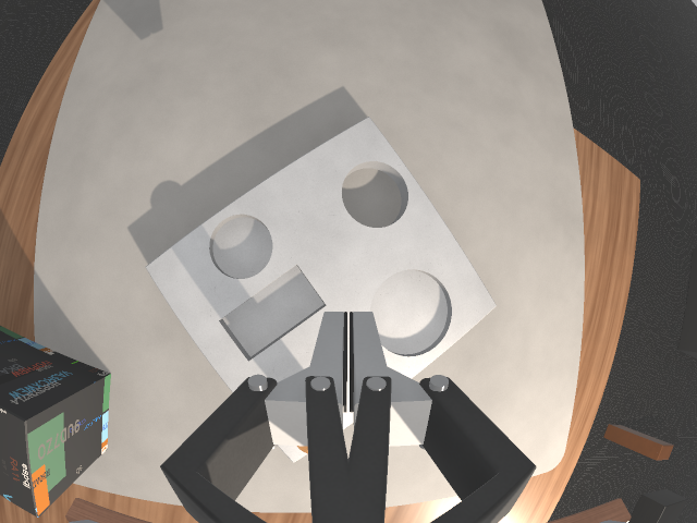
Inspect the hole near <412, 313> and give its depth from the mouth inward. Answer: roughly 7 millimeters
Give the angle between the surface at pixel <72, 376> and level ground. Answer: roughly 90°
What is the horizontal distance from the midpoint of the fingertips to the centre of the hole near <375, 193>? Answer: roughly 75 millimeters
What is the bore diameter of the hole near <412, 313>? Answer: roughly 52 millimeters
